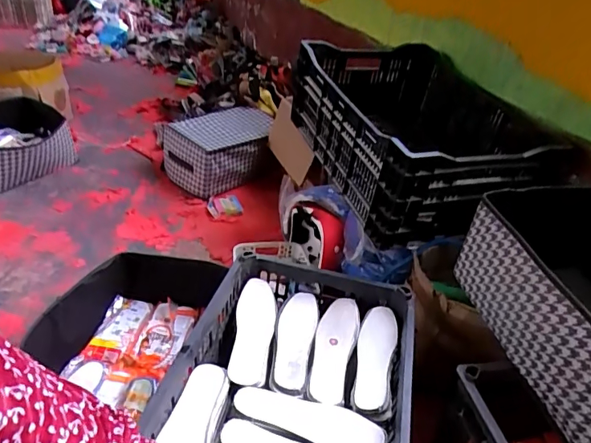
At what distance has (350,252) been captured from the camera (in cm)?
112.1

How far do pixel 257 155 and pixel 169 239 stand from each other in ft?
1.588

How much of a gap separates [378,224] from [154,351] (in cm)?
54.6

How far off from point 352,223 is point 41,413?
3.114 ft

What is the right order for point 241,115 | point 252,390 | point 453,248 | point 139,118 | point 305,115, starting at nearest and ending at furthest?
point 252,390 → point 453,248 → point 305,115 → point 241,115 → point 139,118

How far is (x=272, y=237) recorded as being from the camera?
4.708 feet

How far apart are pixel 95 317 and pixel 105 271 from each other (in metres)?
0.105

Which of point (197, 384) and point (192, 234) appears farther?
point (192, 234)

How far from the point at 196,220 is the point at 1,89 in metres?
1.217

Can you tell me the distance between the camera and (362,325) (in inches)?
34.48

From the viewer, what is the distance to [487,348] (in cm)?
84.1

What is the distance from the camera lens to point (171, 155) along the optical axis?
70.50 inches

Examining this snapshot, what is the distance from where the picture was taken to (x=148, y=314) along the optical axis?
1088mm

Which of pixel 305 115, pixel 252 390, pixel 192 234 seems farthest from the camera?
pixel 192 234

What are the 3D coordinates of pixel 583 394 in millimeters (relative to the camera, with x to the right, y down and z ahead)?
(369, 222, 603)

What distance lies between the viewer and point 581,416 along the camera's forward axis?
610mm

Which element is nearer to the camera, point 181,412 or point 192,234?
point 181,412

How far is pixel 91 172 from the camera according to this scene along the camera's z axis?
187.8 cm

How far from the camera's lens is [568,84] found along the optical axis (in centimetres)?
122.5

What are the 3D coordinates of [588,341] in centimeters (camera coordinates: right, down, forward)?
(36.5, 15.0, 58.8)

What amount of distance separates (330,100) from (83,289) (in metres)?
0.720

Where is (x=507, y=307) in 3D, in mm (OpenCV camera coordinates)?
(332, 135, 737)

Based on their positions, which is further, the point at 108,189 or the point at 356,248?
the point at 108,189
